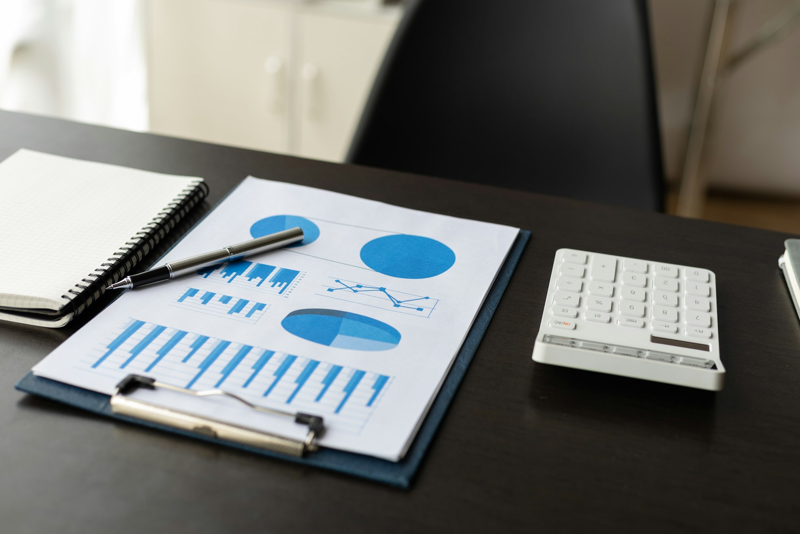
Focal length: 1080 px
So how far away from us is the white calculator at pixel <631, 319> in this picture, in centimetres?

about 61.9 cm

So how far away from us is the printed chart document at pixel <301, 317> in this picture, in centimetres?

about 61.9 cm

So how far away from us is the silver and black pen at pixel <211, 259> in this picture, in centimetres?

about 66.3 cm

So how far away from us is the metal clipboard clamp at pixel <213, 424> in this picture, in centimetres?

about 53.5 cm

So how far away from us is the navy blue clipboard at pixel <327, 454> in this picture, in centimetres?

about 52.7 cm

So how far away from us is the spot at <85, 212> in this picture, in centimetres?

about 71.0 cm

